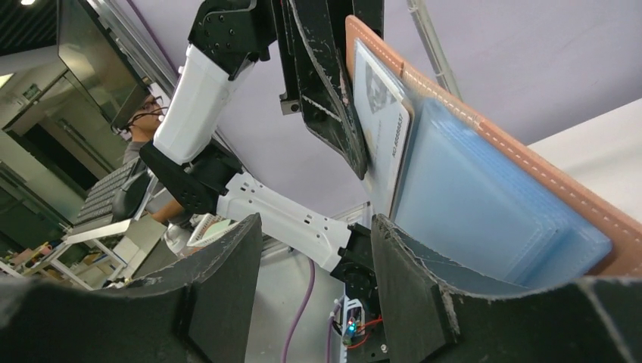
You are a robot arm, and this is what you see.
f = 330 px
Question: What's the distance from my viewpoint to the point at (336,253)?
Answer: 460 millimetres.

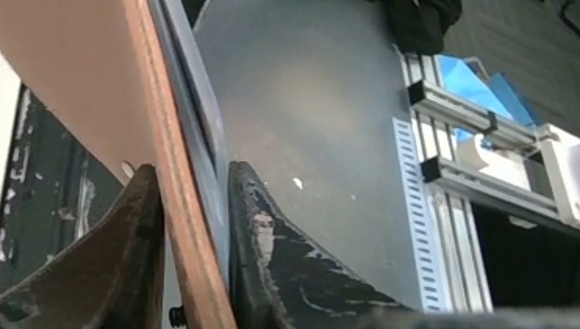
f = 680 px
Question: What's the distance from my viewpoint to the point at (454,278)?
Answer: 834 millimetres.

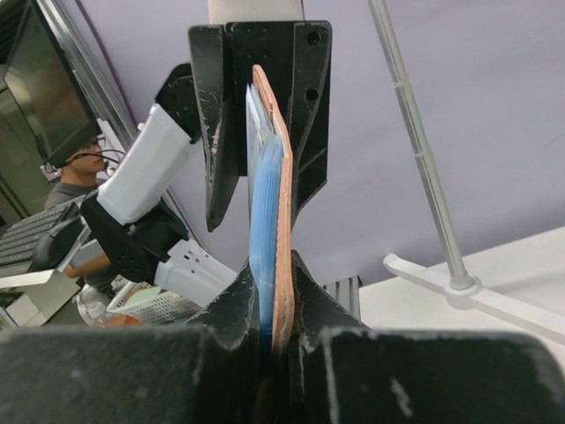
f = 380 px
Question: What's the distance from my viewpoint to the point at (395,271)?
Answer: 745 millimetres.

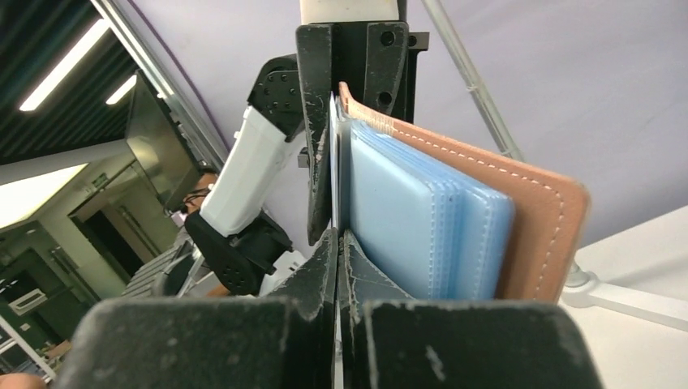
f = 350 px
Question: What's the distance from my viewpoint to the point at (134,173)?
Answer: 4674 millimetres.

